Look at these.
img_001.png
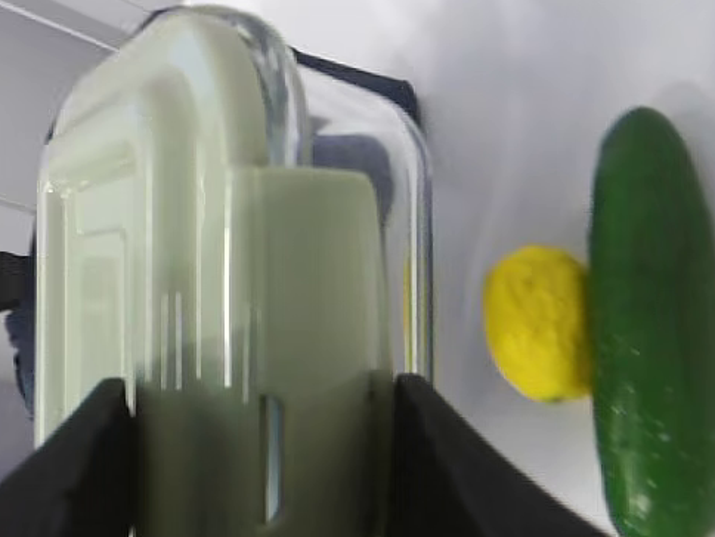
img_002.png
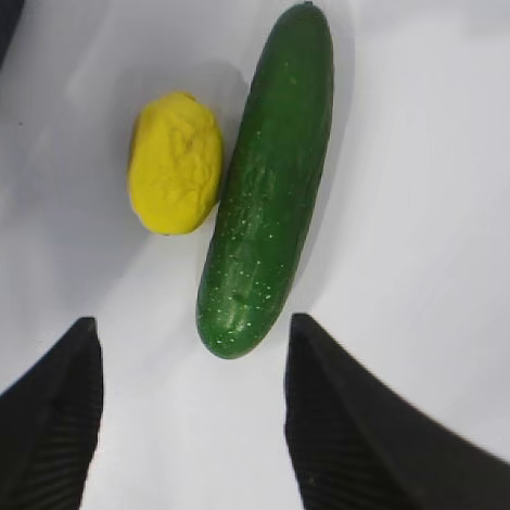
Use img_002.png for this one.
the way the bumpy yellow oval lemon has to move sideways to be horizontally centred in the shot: right.
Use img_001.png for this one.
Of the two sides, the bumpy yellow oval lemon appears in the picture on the right.
